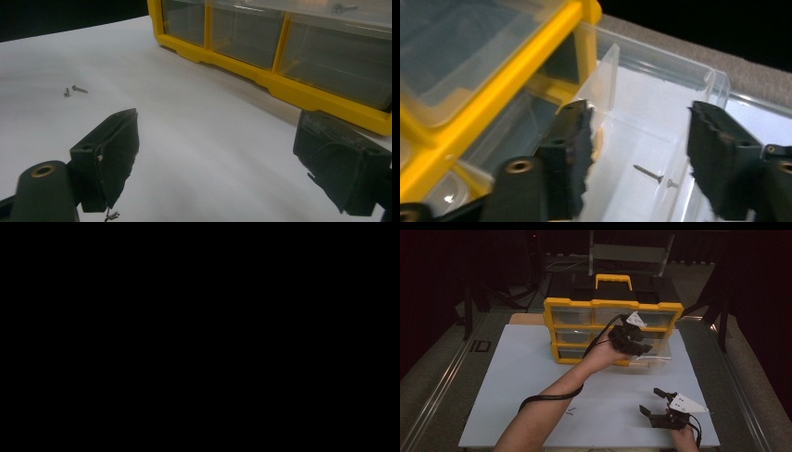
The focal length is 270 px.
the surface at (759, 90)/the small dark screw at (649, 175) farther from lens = surface at (759, 90)
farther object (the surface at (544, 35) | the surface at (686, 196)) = surface at (686, 196)
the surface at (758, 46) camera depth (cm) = 112.4
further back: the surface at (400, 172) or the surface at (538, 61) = surface at (538, 61)
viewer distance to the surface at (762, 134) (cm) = 35.4
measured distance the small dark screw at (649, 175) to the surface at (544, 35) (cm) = 23.3
